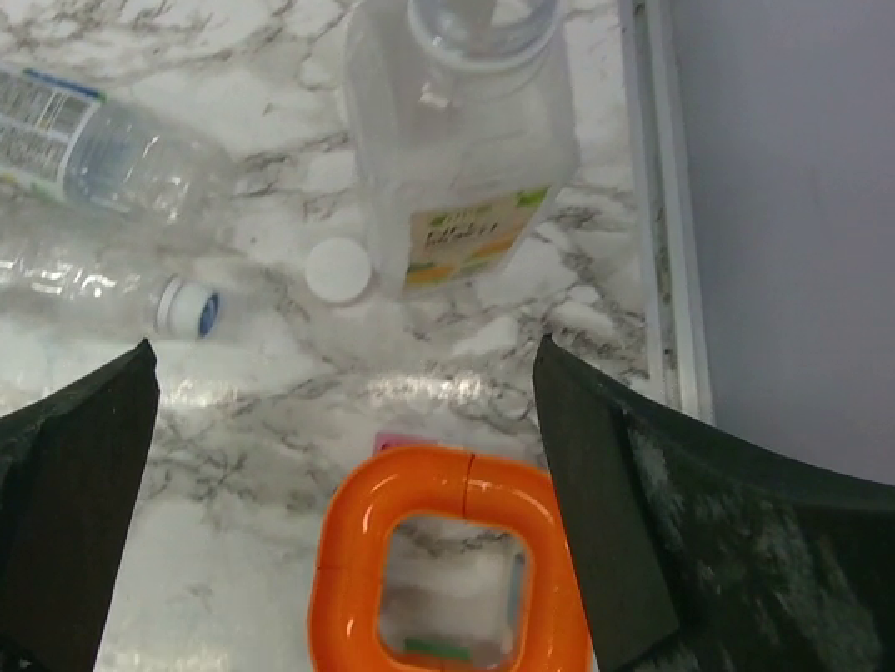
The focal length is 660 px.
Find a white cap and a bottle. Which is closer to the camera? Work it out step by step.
White cap: at (339, 264), depth ≈ 37.4 cm
Bottle: at (457, 80), depth ≈ 18.3 cm
Compare the depths: 18.3 < 37.4
Closer to the camera: bottle
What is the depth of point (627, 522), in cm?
9.6
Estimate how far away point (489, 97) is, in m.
0.187
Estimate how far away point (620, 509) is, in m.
0.098
